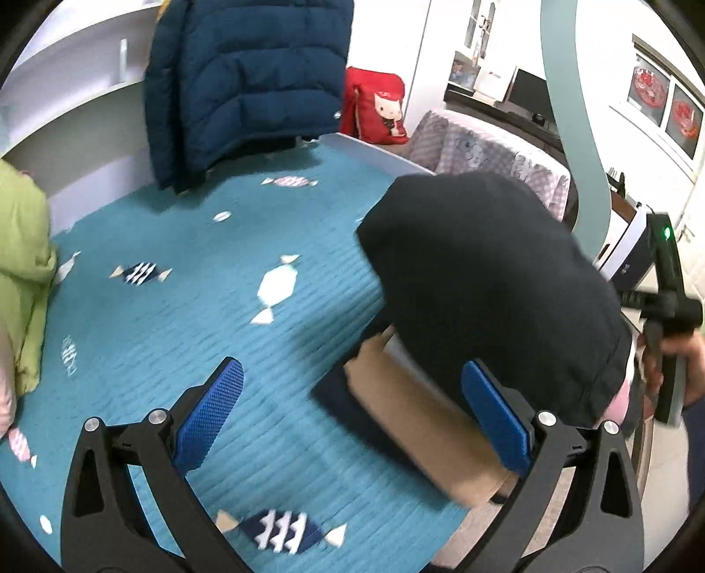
What's the difference between how far the spot at (419, 339) is and how far the dark mass at pixel (485, 291) is from the camera? Approximately 6.4 centimetres.
Estimate the distance between the camera and the spot at (356, 270). Approximately 56.4 centimetres.
Can you tell how far the red cushion at pixel (379, 106) is from the camera? Approximately 112.0 centimetres.
Say how much deeper the pink checked cloth at pixel (485, 150) sits than the tan panel at pixel (410, 414). Approximately 38.8 centimetres.
So how far away from us is the teal bed cover at pixel (185, 318) in this picture? Approximately 42.2 centimetres.
Could you tell me how far apart the pink checked cloth at pixel (485, 150) and the spot at (415, 153) really are? Approximately 27.0 centimetres.
Estimate the distance that separates the tan panel at pixel (410, 414) and the teal bed cover at pixel (185, 318). Approximately 40.4 centimetres.
What is the Euclidean distance between the spot at (356, 270) and the navy puffer jacket at pixel (247, 84)? Approximately 56.7 centimetres.
